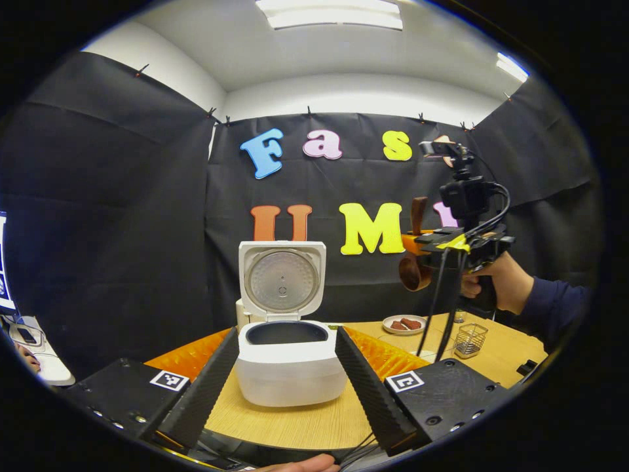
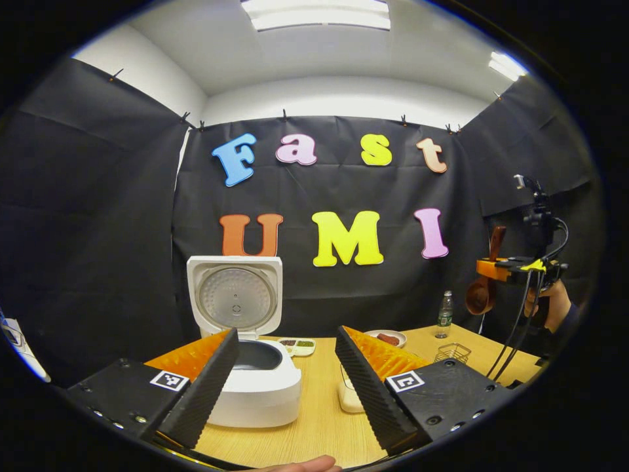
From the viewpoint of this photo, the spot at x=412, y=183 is 974 mm away.
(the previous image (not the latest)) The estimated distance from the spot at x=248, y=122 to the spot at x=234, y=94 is 1107 mm.
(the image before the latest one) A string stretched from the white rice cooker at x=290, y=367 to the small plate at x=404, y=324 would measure 662 mm.
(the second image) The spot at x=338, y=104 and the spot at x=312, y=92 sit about 511 mm from each other.
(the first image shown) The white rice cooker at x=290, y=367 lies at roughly 259 mm from the camera.
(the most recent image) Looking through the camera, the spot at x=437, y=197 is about 944 mm away.
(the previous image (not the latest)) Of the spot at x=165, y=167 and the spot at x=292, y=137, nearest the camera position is the spot at x=165, y=167.
